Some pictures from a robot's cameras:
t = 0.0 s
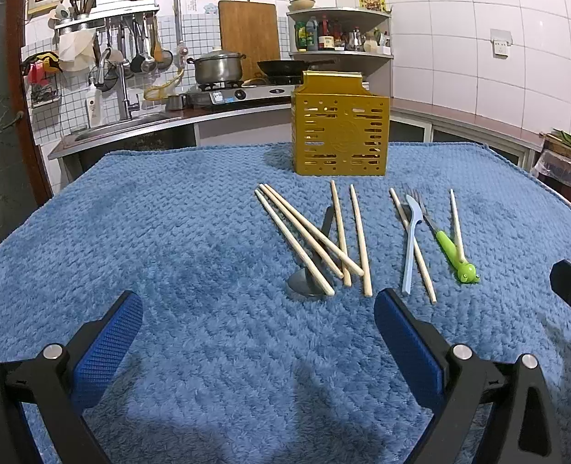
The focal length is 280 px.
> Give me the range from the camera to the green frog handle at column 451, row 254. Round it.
The photo places the green frog handle at column 451, row 254 at a depth of 25 cm.
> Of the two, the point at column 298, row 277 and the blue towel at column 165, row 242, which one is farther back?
Between the point at column 298, row 277 and the blue towel at column 165, row 242, the object deeper in the scene is the blue towel at column 165, row 242.
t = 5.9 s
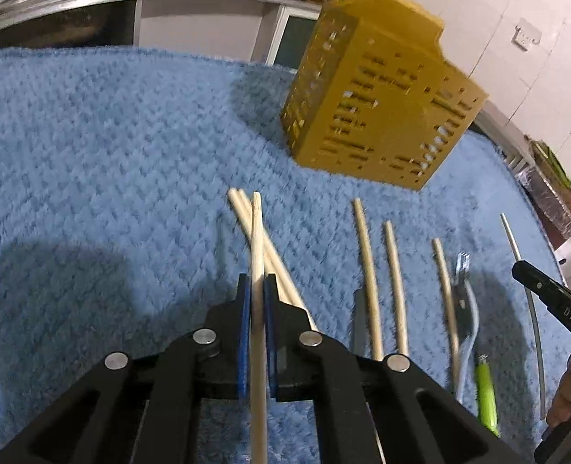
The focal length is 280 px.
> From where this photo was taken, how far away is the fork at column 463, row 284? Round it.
Looking through the camera, the fork at column 463, row 284 is about 22 cm away.
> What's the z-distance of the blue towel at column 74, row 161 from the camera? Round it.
The camera's distance to the blue towel at column 74, row 161 comes out to 16 cm.
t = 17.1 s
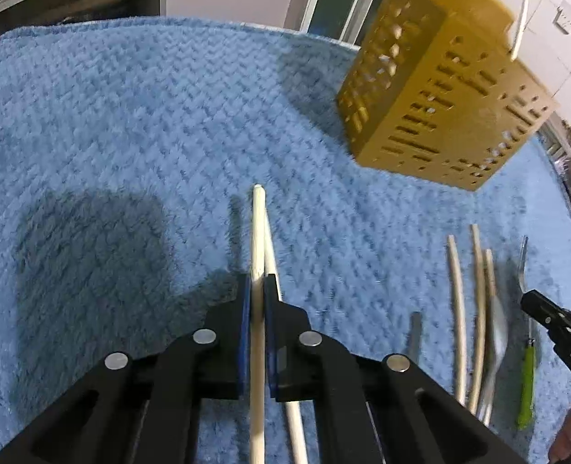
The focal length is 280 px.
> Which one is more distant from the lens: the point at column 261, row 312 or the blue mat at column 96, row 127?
Comparing the blue mat at column 96, row 127 and the point at column 261, row 312, the more distant object is the blue mat at column 96, row 127.
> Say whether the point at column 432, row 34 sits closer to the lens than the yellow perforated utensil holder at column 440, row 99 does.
yes
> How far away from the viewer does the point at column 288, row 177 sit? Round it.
Seen from the camera, the point at column 288, row 177 lies at a depth of 18 cm.
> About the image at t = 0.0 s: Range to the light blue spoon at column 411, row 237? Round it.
The z-distance from the camera to the light blue spoon at column 411, row 237 is 27 cm.
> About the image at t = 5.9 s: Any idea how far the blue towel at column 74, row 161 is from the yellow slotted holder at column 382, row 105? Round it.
Measured point to point, the blue towel at column 74, row 161 and the yellow slotted holder at column 382, row 105 are 23 cm apart.
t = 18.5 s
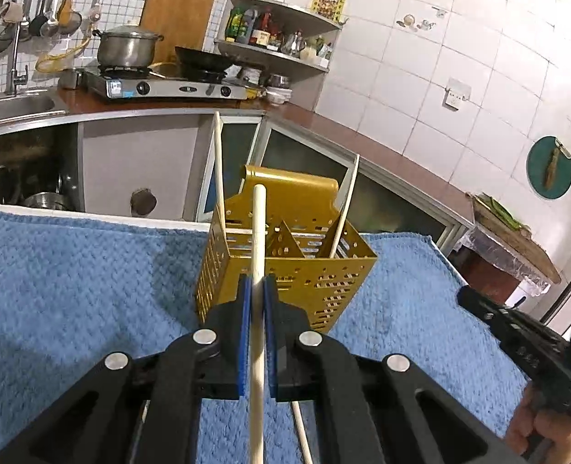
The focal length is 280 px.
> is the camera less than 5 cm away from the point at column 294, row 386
no
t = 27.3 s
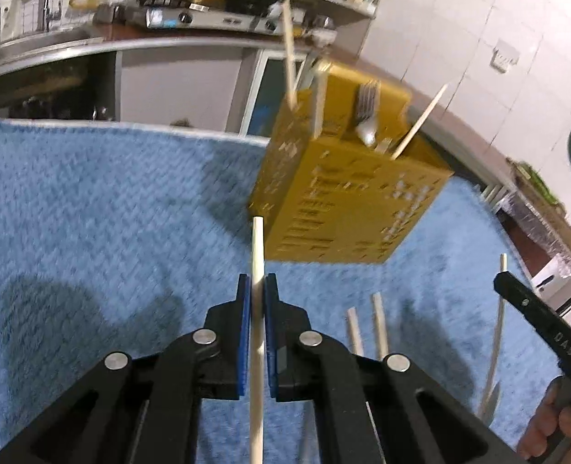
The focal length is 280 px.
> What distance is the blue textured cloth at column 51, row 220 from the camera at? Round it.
The camera sees the blue textured cloth at column 51, row 220 at a depth of 19 cm.
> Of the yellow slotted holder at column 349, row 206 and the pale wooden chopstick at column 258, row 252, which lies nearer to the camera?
Weighing the yellow slotted holder at column 349, row 206 against the pale wooden chopstick at column 258, row 252 for camera distance, the nearer is the pale wooden chopstick.
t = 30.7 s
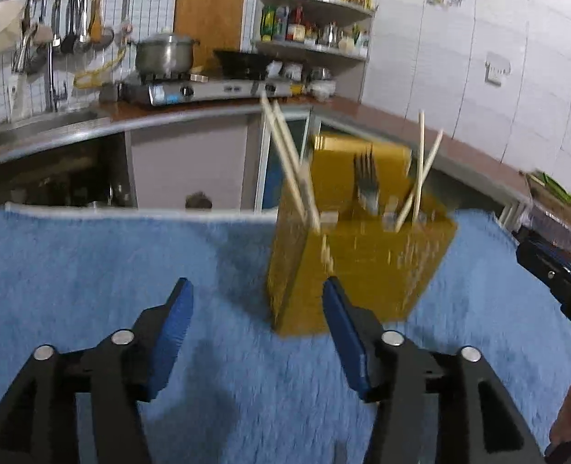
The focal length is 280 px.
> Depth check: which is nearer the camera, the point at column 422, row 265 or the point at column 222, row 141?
Of the point at column 422, row 265 and the point at column 222, row 141, the lower depth value goes to the point at column 422, row 265.
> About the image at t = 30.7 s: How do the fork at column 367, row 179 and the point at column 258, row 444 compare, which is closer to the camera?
Between the fork at column 367, row 179 and the point at column 258, row 444, the one more in the foreground is the point at column 258, row 444.
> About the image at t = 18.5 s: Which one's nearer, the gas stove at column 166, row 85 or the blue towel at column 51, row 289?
When the gas stove at column 166, row 85 and the blue towel at column 51, row 289 are compared by distance to the camera, the closer is the blue towel.
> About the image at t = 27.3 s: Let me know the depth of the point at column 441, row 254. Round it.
The point at column 441, row 254 lies at roughly 36 cm from the camera.
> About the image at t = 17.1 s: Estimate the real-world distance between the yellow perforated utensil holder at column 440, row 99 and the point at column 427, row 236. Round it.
As the crow flies, the yellow perforated utensil holder at column 440, row 99 to the point at column 427, row 236 is 10 cm.
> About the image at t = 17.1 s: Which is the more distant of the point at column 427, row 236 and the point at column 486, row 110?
Between the point at column 427, row 236 and the point at column 486, row 110, the greater distance from the camera belongs to the point at column 427, row 236.
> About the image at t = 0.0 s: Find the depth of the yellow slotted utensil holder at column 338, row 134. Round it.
Along the camera's viewing axis, the yellow slotted utensil holder at column 338, row 134 is 40 cm out.
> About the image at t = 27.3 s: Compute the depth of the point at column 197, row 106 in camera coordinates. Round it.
From where the picture was taken, the point at column 197, row 106 is about 106 cm away.
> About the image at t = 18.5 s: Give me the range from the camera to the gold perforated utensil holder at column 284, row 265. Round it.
The depth of the gold perforated utensil holder at column 284, row 265 is 22 cm.
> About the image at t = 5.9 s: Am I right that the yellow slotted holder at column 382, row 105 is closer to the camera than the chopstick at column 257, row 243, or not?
no
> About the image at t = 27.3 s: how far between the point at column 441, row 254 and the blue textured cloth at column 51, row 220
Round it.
The direct distance between the point at column 441, row 254 and the blue textured cloth at column 51, row 220 works out to 47 cm.
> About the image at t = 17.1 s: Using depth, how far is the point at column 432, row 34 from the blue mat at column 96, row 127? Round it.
Measured in 3D, the distance from the point at column 432, row 34 to the blue mat at column 96, row 127 is 22 cm.
